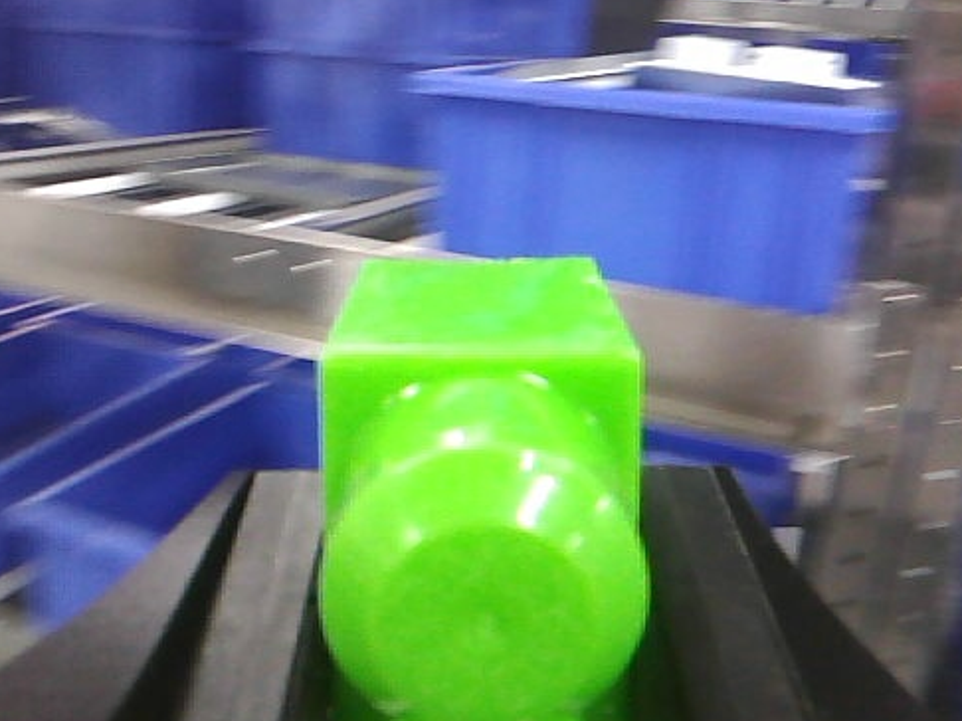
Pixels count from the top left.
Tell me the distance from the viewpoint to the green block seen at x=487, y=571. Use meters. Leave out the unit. 0.085
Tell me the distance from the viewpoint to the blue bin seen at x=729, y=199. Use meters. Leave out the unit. 0.730
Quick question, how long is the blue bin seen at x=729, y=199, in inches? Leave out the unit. 13.5
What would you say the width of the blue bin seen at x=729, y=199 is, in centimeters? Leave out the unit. 14.9
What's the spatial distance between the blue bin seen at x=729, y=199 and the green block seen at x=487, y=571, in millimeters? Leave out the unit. 680
